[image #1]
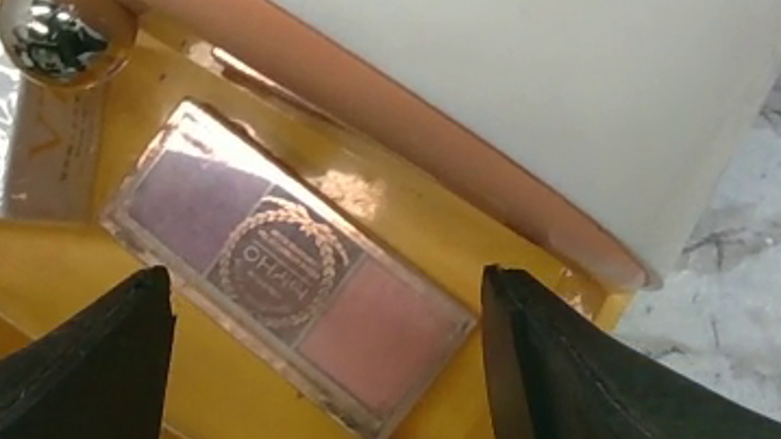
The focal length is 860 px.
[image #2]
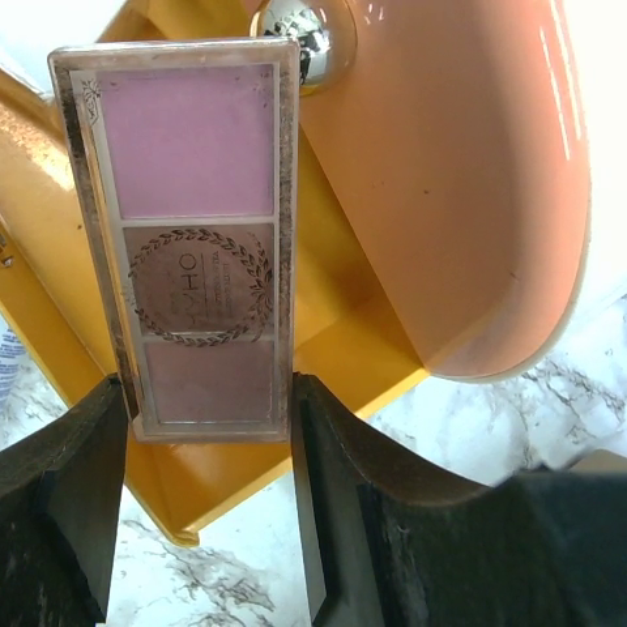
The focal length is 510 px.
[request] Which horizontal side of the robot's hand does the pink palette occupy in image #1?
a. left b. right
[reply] a. left
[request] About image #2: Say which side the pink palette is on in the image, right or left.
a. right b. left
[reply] b. left
